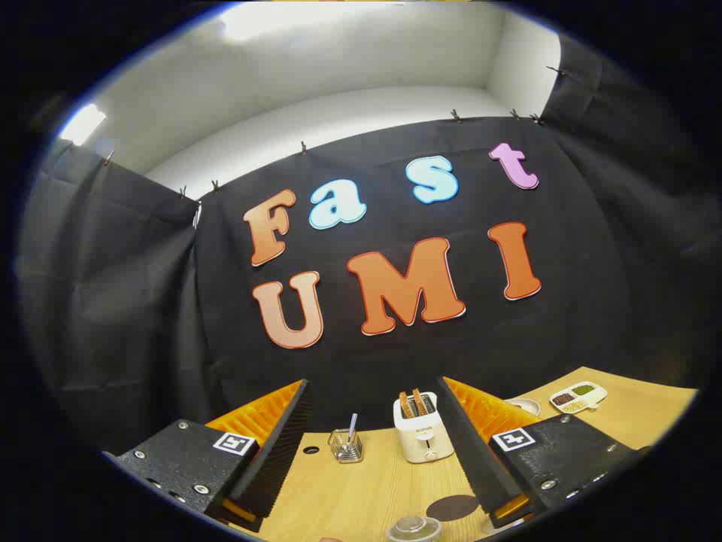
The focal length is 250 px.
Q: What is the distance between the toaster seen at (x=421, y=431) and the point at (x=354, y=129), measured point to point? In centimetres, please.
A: Just about 145.7 cm.
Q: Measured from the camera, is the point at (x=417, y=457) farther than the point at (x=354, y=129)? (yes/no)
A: No.
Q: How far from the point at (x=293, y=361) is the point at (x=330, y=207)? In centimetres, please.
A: Somewhere around 65.3 cm.
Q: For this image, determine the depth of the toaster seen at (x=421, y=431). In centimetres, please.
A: I'd say 38.6 cm.
